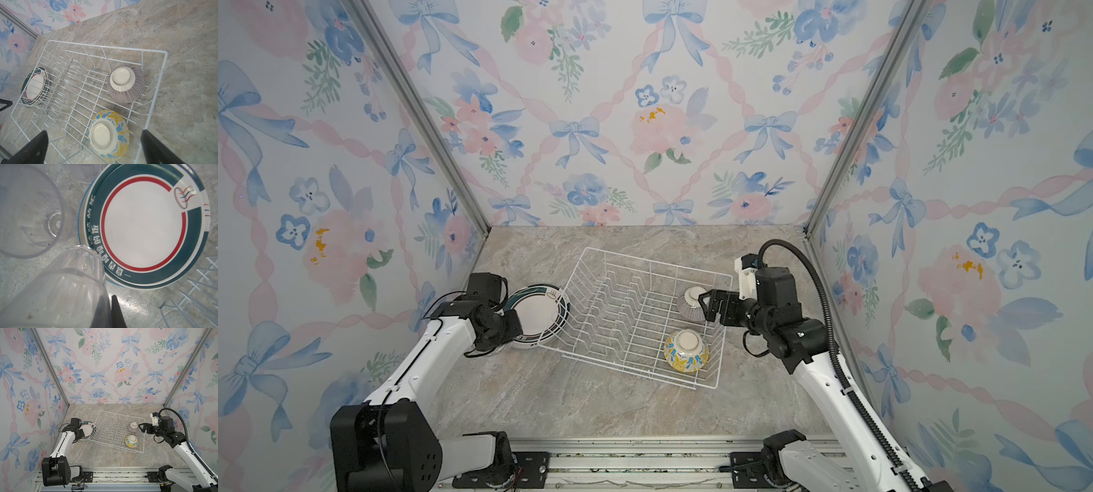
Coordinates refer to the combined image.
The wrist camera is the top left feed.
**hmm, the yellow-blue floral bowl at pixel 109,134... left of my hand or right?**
Right.

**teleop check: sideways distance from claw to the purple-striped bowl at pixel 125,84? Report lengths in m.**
Right 0.084 m.

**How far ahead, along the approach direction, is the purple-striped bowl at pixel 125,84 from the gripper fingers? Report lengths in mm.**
~159 mm.

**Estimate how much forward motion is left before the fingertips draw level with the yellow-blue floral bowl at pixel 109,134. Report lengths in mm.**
~91 mm.

